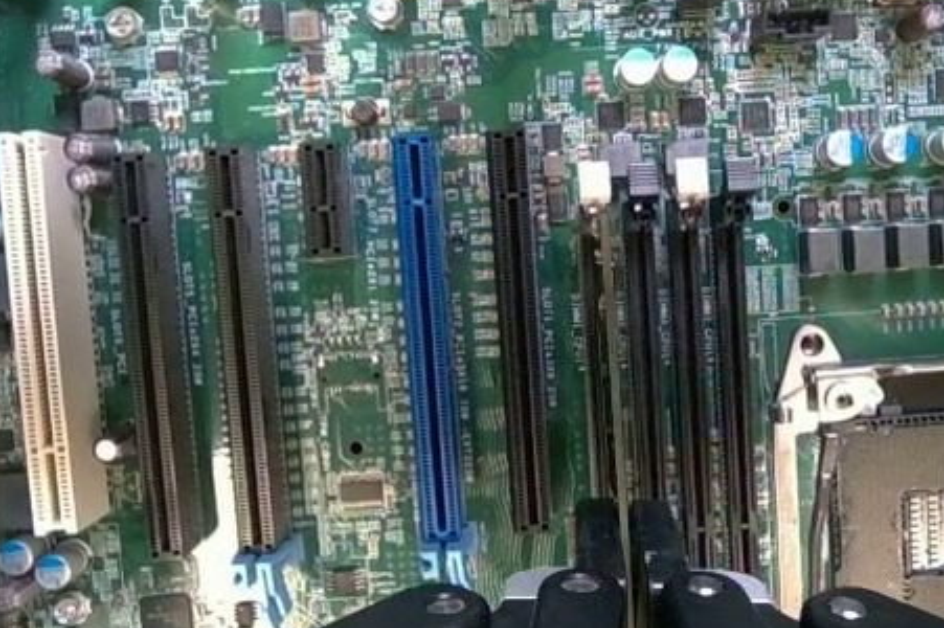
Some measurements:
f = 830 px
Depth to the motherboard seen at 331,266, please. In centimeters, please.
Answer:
Maybe 19.1cm.
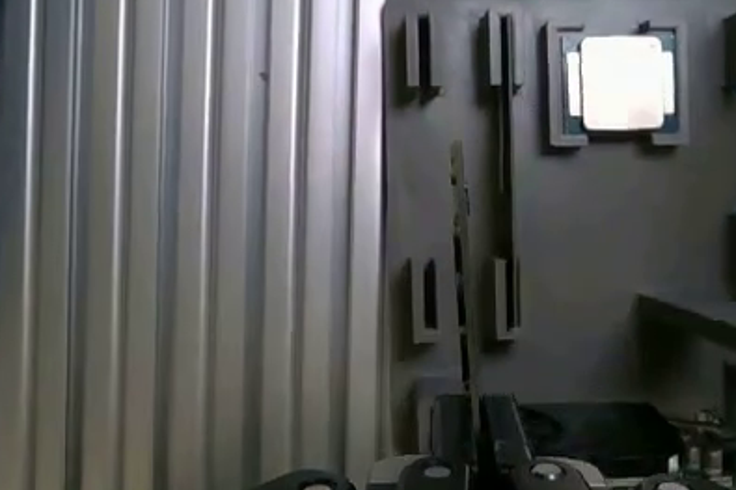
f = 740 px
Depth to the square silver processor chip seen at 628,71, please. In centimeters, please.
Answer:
Maybe 33.1cm.
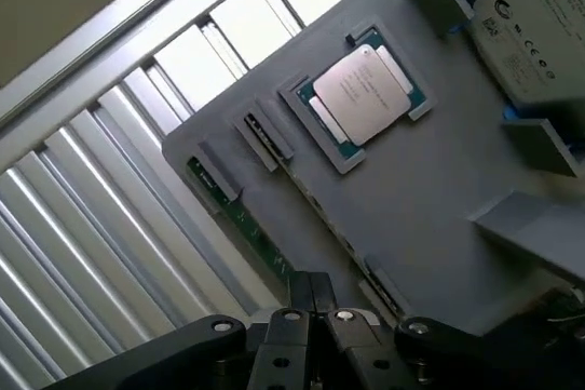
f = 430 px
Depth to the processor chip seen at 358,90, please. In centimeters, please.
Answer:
Maybe 22.3cm.
